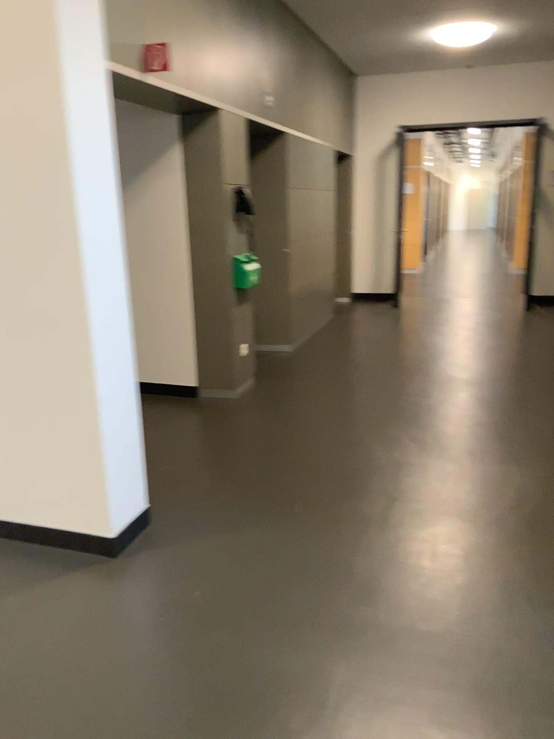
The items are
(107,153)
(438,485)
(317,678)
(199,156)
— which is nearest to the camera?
(317,678)

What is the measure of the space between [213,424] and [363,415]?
1.04m

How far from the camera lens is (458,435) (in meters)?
3.85

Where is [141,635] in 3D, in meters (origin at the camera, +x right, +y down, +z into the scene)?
(-0.48, 0.93, 2.14)

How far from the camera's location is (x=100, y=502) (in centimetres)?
258

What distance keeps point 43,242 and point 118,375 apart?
0.62 metres

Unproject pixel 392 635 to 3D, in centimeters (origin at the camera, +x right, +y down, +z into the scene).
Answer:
(39, 92, 210)

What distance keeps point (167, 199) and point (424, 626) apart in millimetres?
3417

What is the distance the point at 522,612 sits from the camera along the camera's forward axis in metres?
2.21

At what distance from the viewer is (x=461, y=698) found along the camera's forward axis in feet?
6.02

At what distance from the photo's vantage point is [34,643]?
2.11 meters

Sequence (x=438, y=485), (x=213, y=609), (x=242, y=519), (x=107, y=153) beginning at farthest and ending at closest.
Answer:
1. (x=438, y=485)
2. (x=242, y=519)
3. (x=107, y=153)
4. (x=213, y=609)

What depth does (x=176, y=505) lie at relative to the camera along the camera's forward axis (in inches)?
121

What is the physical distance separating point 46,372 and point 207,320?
219cm

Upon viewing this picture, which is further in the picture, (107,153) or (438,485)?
(438,485)

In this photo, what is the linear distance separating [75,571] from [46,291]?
1150 millimetres

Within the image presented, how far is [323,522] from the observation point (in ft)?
9.37

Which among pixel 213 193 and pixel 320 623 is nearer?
pixel 320 623

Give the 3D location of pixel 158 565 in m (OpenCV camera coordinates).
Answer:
(-0.50, 0.83, 2.55)

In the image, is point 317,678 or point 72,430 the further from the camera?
point 72,430

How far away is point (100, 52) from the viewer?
2344 mm

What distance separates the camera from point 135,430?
2.83 m

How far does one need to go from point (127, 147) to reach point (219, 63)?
2.84 ft
